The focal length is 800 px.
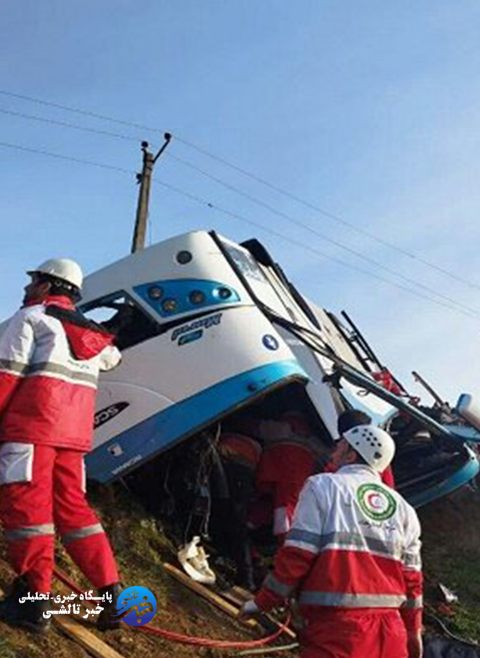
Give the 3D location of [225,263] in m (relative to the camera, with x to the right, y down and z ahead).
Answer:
(-0.11, -0.52, 6.38)

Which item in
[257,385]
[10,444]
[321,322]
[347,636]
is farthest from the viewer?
[321,322]

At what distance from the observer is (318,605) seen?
129 inches

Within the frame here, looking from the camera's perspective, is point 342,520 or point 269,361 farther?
point 269,361

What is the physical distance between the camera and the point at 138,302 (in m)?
6.21

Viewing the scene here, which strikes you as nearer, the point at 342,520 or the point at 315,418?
the point at 342,520

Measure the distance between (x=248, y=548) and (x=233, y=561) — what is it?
0.20 metres

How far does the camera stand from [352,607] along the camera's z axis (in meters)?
3.22

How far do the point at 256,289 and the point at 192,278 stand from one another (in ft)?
2.01

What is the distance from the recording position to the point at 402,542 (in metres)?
3.47

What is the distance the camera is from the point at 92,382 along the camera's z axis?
13.8ft

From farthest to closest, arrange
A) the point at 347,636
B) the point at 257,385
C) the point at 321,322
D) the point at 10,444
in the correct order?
the point at 321,322, the point at 257,385, the point at 10,444, the point at 347,636

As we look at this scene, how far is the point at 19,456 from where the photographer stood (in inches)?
148

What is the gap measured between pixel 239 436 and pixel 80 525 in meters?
2.47

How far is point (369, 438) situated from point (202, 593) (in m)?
2.06

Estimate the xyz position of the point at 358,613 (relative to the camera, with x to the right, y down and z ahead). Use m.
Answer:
(0.48, 1.15, 3.22)

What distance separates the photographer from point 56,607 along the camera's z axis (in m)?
4.05

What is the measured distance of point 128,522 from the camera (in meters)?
5.63

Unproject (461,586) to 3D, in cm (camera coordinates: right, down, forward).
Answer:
(202, 235, 732)

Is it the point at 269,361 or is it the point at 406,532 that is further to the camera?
the point at 269,361

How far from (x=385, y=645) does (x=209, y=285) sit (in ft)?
11.1

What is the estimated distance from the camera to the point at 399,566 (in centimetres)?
343

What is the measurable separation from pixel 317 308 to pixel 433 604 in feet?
9.81
